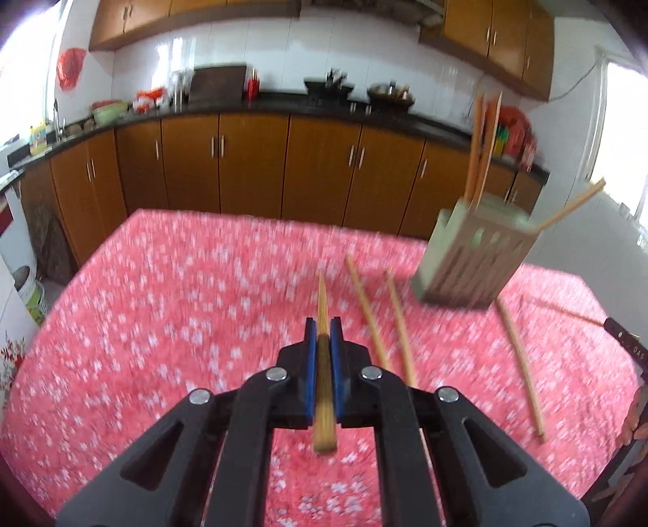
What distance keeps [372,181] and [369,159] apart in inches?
5.44

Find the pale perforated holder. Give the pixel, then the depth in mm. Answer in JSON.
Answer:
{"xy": [474, 258], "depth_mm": 258}

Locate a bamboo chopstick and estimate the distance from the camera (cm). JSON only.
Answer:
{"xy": [324, 389], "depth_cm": 8.5}

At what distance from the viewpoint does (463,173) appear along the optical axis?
1338 mm

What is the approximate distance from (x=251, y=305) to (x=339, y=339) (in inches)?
7.44

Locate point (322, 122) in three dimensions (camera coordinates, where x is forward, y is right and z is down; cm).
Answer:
(115.7, -0.1, -74.4)

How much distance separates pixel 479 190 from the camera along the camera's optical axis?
0.203m

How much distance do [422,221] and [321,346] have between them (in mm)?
1633

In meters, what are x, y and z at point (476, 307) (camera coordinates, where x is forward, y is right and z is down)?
(0.311, 0.223, 0.063)

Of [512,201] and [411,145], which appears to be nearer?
[411,145]

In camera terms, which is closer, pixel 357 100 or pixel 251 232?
pixel 251 232

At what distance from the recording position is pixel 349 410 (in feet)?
0.218

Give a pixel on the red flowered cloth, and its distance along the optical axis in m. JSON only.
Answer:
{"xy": [169, 324], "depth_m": 0.223}

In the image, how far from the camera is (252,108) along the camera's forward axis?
3.543ft

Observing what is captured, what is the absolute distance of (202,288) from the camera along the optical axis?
10.74 inches

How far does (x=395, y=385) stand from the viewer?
0.071 metres

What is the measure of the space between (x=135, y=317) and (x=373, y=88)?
164.0cm

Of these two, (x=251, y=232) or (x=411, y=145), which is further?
(x=411, y=145)

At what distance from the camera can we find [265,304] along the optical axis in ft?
0.893

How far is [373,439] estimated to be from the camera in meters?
0.169
